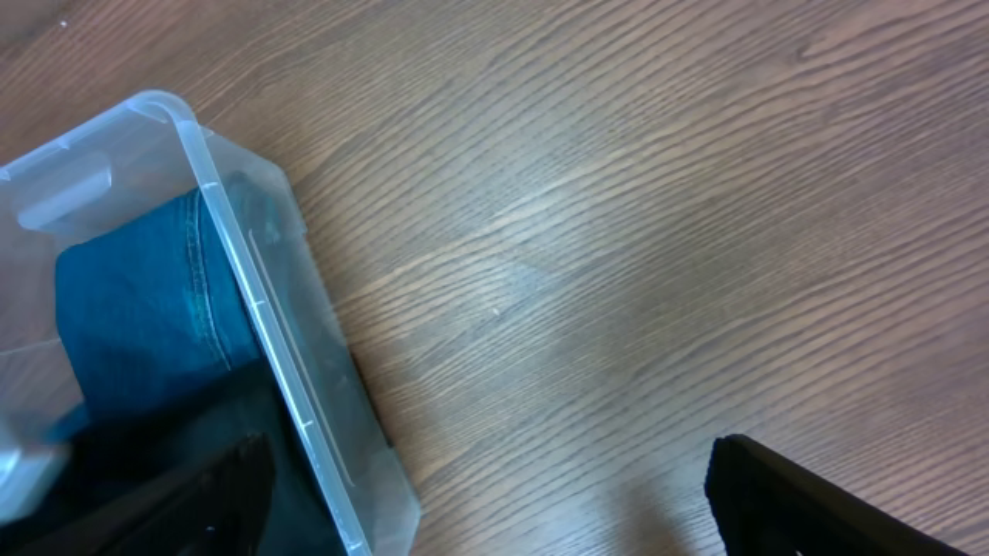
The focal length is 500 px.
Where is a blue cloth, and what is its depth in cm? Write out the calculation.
Pixel: (152, 322)
Edges: (115, 230), (182, 396)
Span in the image = √((182 − 115)² + (396 − 230)²) = 179 px
Physical span ≈ 14.1 cm
Distance = focal length × physical span / span in the image = 500 × 14.1 / 179 = 39.4 cm
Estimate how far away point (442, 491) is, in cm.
43.6
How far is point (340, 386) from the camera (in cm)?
38.8
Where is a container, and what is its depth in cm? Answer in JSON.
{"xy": [139, 155], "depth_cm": 36.0}
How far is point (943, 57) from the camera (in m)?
0.366
